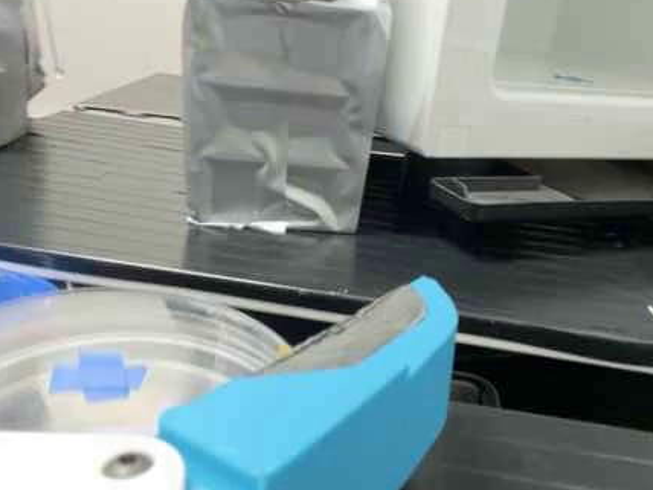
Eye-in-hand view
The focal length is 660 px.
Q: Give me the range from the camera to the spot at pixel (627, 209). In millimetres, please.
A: I'd say 348 millimetres.
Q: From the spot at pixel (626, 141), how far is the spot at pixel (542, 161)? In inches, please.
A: My estimate is 1.9 inches.
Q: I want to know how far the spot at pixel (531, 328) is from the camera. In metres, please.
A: Close to 0.266 metres.
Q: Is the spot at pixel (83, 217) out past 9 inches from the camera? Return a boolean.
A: True
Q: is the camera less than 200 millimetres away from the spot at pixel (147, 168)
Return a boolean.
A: False
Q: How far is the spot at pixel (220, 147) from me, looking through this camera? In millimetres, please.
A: Close to 323 millimetres.
